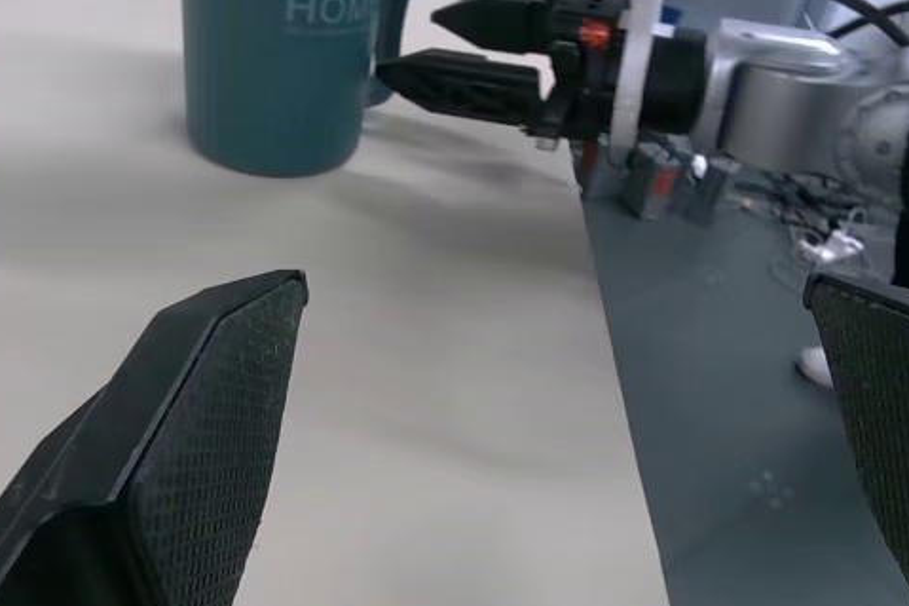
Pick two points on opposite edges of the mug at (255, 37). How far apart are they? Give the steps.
True span ≈ 7.7 cm
Endpoints: (183, 37), (376, 37)
Span in the image = 376 - 183 = 193 px
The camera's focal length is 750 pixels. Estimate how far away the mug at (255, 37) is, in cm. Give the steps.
Distance from the camera = focal length · true span / span in the image = 750 · 7.7 / 193 = 29.9 cm
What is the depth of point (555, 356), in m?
0.257
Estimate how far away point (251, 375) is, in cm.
8.2
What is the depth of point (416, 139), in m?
0.374
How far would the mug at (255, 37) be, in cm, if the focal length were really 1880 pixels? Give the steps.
Distance from the camera = focal length · true span / span in the image = 1880 · 7.7 / 193 = 75.0 cm
